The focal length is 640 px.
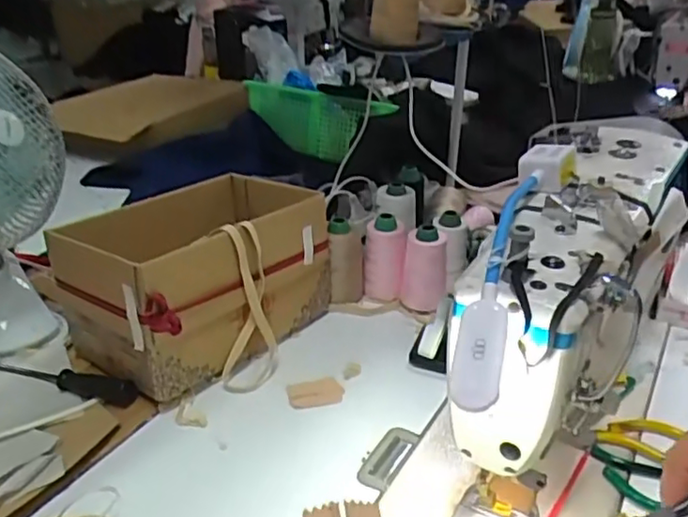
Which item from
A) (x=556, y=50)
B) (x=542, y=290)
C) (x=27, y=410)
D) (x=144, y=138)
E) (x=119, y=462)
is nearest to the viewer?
(x=542, y=290)

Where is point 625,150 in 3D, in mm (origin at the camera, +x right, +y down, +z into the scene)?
(292, -112, 669)

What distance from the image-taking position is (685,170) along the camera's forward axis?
2.316 ft

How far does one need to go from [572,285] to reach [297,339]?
0.384m

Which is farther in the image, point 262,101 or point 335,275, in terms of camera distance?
point 262,101

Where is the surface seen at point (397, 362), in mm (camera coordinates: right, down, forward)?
(59, 115, 714)

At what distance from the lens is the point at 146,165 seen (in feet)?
3.853

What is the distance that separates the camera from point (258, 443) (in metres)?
0.607

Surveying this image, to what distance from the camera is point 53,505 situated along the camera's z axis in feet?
1.792

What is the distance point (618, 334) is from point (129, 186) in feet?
2.677

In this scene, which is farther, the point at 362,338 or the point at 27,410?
the point at 362,338

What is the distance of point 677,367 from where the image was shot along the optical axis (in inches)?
28.08

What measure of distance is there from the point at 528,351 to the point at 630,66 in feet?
5.215

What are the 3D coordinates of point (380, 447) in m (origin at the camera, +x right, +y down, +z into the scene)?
(0.035, 0.178, 0.608)

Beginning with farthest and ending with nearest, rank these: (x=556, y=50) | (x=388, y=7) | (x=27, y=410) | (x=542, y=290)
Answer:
(x=556, y=50), (x=388, y=7), (x=27, y=410), (x=542, y=290)

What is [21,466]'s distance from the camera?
1.819 ft

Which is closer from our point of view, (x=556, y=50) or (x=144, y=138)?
(x=144, y=138)

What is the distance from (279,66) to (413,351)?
76.7 cm

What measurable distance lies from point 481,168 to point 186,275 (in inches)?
25.48

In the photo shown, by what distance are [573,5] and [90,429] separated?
2.126 m

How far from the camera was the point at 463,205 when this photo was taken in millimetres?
1005

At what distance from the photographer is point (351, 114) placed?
1.179 m

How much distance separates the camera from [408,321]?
2.583 ft
